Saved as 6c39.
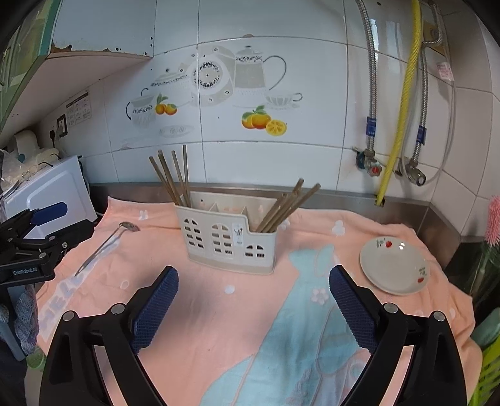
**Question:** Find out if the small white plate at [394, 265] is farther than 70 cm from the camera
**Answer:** No.

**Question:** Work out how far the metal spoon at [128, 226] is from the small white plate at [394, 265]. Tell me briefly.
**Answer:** Roughly 69.3 cm in a straight line.

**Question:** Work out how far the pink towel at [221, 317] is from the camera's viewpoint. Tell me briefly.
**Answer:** 29.8 cm.

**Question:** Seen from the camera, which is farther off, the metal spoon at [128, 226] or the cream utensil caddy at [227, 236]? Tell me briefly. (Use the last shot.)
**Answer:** Farther: the metal spoon

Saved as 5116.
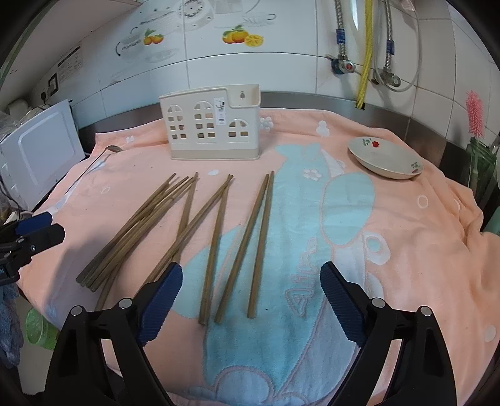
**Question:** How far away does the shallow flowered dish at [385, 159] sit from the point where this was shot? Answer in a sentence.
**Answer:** I'd say 34.8 cm.

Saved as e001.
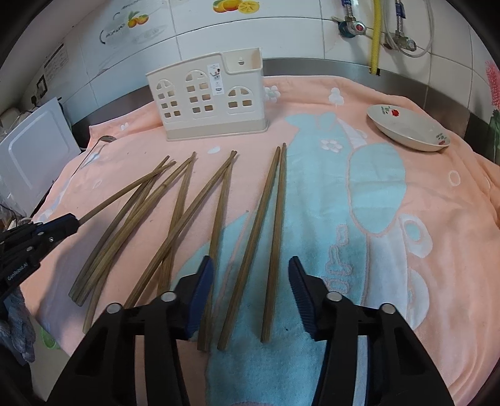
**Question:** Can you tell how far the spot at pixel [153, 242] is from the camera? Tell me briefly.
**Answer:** Depth: 17.0 cm.

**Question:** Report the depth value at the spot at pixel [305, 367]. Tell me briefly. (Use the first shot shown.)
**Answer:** Approximately 21.0 cm.

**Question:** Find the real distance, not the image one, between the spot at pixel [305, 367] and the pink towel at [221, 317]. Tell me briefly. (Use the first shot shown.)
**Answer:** Just about 16.6 cm.

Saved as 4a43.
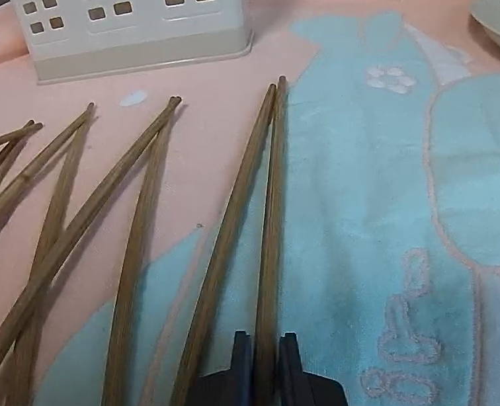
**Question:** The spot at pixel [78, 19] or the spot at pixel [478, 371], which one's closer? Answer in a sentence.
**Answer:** Pretty sure it's the spot at pixel [478, 371].

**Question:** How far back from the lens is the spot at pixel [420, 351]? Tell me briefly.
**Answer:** 11.9 cm from the camera.

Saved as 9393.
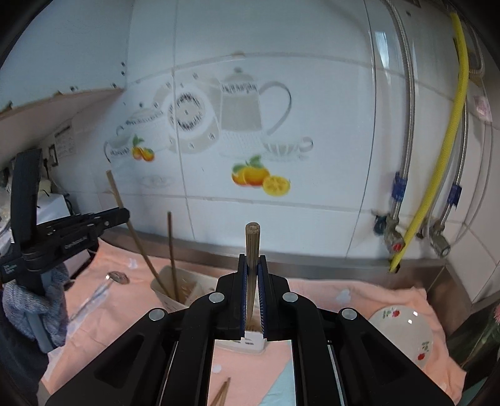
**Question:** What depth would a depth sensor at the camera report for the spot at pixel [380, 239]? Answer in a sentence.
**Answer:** It's about 31.7 cm away.

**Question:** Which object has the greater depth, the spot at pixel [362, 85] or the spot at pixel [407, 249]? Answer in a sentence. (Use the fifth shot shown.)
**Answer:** The farther one is the spot at pixel [407, 249].

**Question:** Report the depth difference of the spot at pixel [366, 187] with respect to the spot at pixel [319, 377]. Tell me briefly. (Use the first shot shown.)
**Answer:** Close to 24.8 cm.

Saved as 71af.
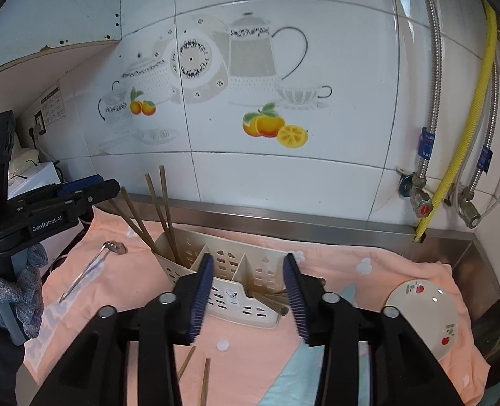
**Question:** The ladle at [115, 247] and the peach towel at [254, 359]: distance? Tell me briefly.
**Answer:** About 39.9 cm apart.

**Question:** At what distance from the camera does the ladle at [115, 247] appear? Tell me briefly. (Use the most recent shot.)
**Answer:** Close to 42.9 cm.

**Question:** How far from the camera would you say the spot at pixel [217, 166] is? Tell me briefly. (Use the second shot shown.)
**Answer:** About 34.6 cm from the camera.

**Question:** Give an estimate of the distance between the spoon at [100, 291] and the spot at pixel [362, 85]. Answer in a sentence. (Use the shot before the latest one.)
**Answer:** My estimate is 71.9 cm.

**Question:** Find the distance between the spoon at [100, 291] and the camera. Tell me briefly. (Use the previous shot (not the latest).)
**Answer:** About 37.2 cm from the camera.

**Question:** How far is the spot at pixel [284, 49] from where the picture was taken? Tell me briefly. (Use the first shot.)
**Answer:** 32.2 cm.

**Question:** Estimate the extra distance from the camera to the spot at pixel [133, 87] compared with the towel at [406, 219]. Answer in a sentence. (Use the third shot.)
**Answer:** The gap is 22.4 cm.

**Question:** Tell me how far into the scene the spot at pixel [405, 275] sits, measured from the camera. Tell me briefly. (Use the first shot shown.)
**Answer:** 32.1 cm.

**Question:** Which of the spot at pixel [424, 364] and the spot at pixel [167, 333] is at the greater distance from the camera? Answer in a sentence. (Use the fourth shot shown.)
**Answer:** The spot at pixel [167, 333] is further away.

